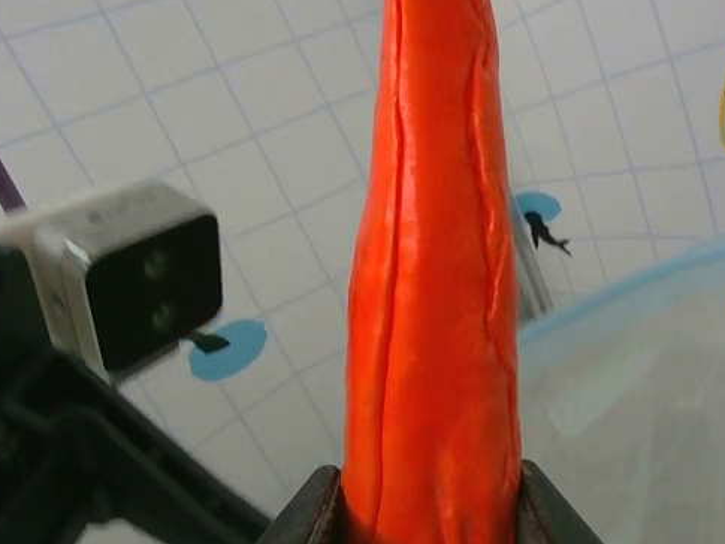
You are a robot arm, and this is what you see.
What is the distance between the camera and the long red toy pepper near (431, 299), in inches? 3.0 inches
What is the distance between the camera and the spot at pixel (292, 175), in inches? 25.0 inches
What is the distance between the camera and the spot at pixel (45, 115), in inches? 20.8 inches
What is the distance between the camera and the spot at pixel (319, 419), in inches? 25.7 inches
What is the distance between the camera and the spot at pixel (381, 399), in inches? 3.0 inches
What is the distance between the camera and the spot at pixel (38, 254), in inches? 5.9 inches
